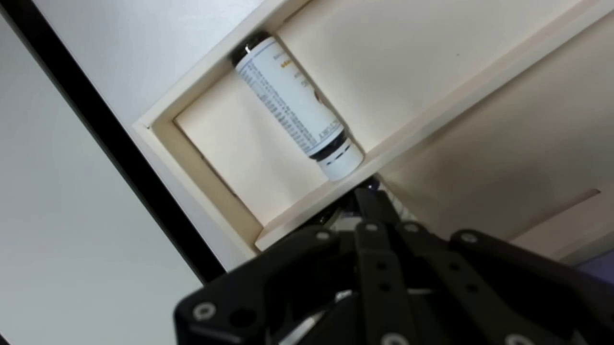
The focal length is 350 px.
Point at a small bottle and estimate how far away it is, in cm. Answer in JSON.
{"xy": [265, 66], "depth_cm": 16.4}
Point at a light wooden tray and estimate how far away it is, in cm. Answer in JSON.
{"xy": [404, 59], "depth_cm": 18.1}
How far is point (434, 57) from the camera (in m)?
0.179
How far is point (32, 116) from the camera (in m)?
0.210
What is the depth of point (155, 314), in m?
0.239
